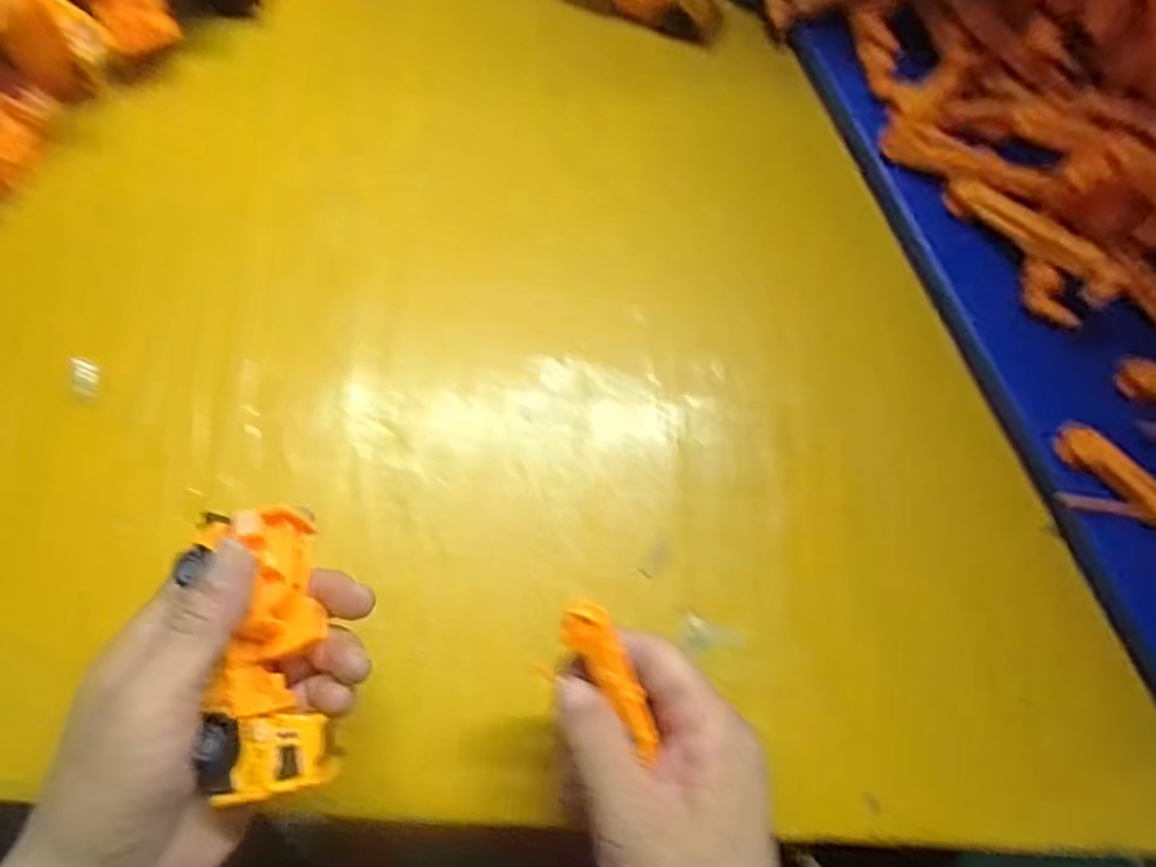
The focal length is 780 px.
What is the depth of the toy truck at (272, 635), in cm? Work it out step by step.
Endpoints: (263, 507), (263, 803)
True size ≈ 11.0 cm
Size in the image = 803 − 507 = 296 px
Distance = focal length × true size ÷ size in the image = 780 × 11.0 ÷ 296 = 29.0 cm
